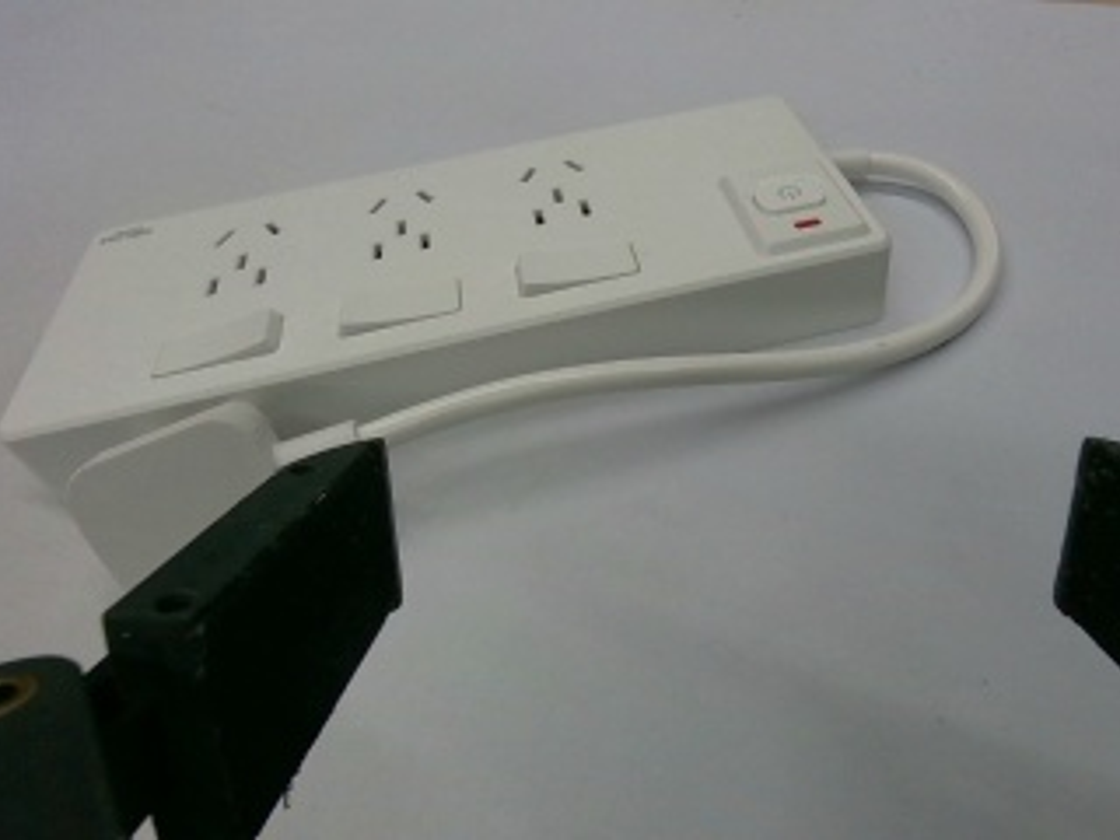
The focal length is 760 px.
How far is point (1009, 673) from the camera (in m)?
0.138
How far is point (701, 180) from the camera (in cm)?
21.1
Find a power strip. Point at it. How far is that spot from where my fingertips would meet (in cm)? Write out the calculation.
Where the fingertips would meet: at (717, 463), depth ≈ 11.2 cm
Power strip: at (656, 236), depth ≈ 19.5 cm
Forward = object depth - fingertip depth = 19.5 - 11.2 = 8.3 cm
Right of the fingertips ≈ -0.9 cm
Down from the fingertips ≈ -5.3 cm
Straight-line distance = sqrt(forward^2 + right^2 + down^2) = sqrt(8.3^2 + (-0.9)^2 + (-5.3)^2) = 9.9 cm
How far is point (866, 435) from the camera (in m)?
0.178
